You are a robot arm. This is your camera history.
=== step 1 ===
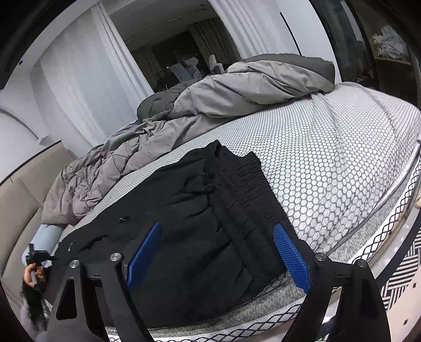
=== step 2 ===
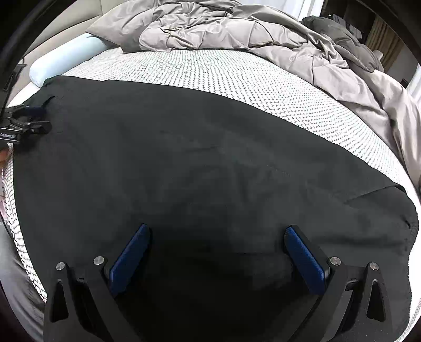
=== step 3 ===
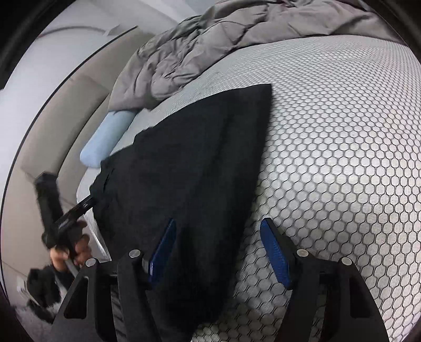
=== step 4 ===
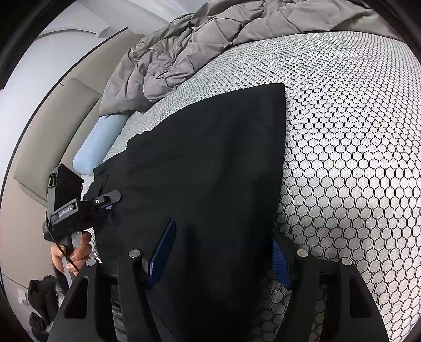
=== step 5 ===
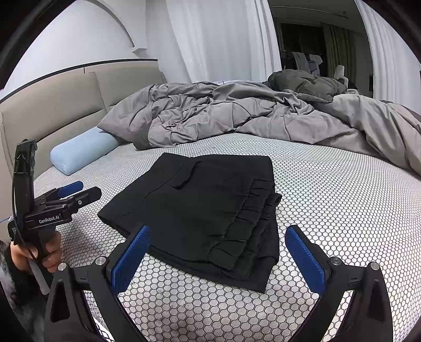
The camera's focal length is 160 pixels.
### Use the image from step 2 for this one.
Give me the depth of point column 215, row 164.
0.143m

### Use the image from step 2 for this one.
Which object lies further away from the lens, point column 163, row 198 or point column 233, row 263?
Point column 163, row 198

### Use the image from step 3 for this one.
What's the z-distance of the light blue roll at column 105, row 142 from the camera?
0.764m

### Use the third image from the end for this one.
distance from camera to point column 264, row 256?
0.105m

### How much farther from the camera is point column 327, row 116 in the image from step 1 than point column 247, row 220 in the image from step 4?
0.167m

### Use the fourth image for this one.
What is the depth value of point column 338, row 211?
0.096m

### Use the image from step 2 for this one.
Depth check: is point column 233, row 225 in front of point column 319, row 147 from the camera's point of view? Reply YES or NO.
YES

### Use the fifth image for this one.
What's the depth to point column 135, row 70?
1.420m

